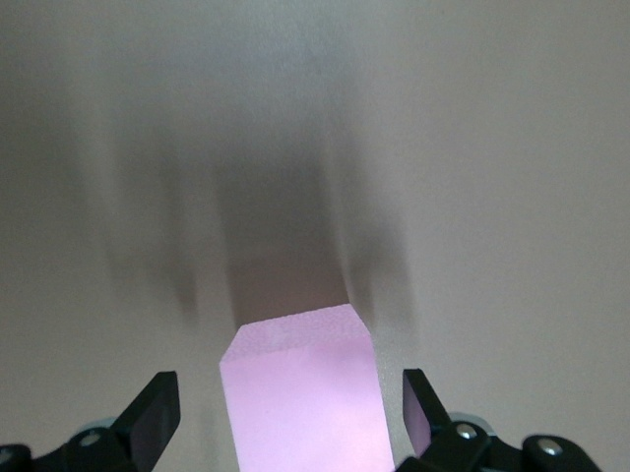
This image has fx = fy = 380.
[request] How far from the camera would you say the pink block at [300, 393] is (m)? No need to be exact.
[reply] 0.15 metres
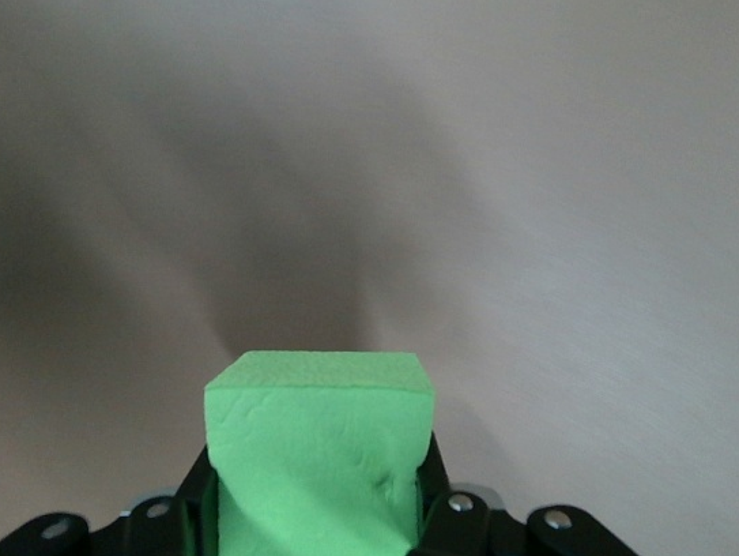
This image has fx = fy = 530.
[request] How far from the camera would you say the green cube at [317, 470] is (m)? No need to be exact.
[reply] 0.13 metres
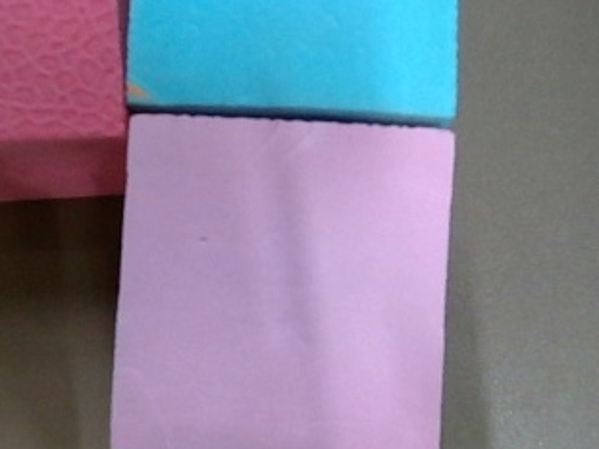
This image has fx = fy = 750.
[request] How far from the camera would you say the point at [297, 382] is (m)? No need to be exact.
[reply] 0.13 metres
